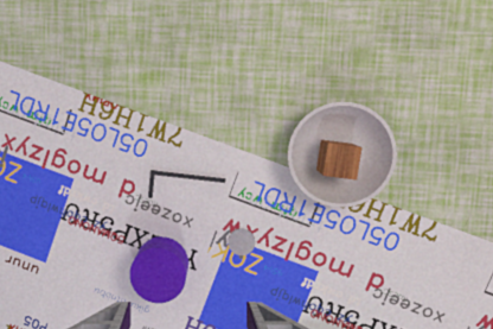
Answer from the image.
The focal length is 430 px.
- TCP lateral offset to the bowl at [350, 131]: 0.14 m right.
- the cylinder along-axis offset from the fingertips: 0.23 m.
- Vertical TCP aim correction toward the hex key (wrist cam): Up.
- L/R offset from the gripper to the coin: 0.05 m right.
- horizontal and vertical gripper correction for the cube: 0.12 m right / 0.03 m up.
- gripper centering move for point [1, 1]: 0.17 m left / 0.17 m up.
- the hex key forward offset from the jaw tips along the gripper's pointing direction: 0.25 m.
